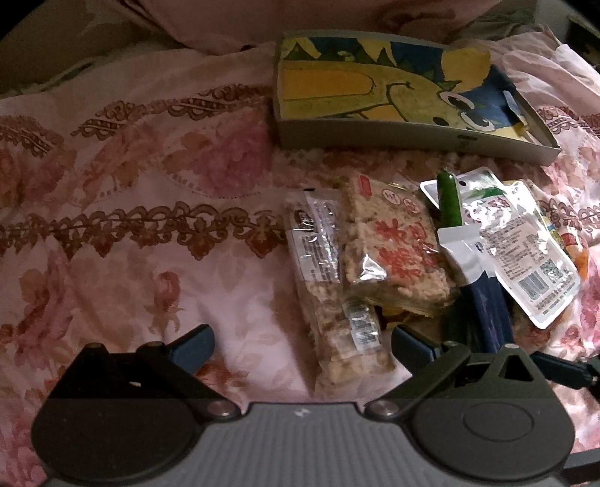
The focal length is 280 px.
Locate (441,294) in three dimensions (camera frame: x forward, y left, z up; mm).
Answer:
(152, -82, -20)

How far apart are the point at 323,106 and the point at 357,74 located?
0.099 metres

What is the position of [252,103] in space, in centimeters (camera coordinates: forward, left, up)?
(26.7, 5.7, 17.1)

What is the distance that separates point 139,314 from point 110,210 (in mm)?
115

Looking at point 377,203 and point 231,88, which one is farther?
point 231,88

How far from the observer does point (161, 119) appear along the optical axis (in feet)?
0.843

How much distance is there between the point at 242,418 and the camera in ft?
0.193

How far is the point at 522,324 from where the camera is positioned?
16.5 centimetres

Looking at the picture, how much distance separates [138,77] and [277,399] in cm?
45.9

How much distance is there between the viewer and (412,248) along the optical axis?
0.163 metres

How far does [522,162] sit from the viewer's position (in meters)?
0.243

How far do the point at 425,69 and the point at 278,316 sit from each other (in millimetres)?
416

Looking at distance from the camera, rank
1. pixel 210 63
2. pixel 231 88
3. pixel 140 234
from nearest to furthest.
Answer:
pixel 140 234
pixel 231 88
pixel 210 63

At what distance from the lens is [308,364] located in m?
0.150

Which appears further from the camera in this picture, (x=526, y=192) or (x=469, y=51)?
(x=469, y=51)

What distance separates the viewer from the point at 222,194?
0.715 feet

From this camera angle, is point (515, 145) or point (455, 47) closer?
point (515, 145)

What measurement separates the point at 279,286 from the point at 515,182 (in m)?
0.259

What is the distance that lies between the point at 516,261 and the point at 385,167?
143 millimetres

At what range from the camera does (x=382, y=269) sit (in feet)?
0.466

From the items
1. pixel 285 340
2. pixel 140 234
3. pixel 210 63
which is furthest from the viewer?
pixel 210 63

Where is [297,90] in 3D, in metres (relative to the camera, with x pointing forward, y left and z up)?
(0.286, 0.007, 0.202)

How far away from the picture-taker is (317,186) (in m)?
0.226
